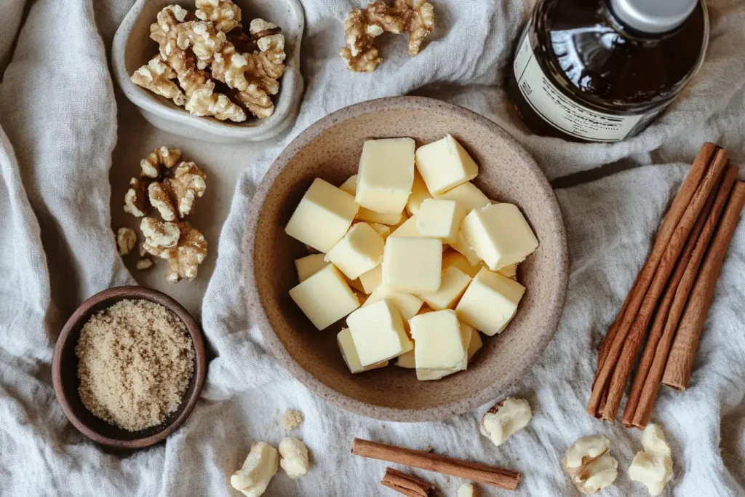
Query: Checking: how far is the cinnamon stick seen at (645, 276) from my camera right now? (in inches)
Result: 20.4 inches
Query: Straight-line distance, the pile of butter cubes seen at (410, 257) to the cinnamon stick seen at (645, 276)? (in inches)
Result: 5.2 inches
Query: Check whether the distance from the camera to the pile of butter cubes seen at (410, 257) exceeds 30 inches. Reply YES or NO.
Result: NO
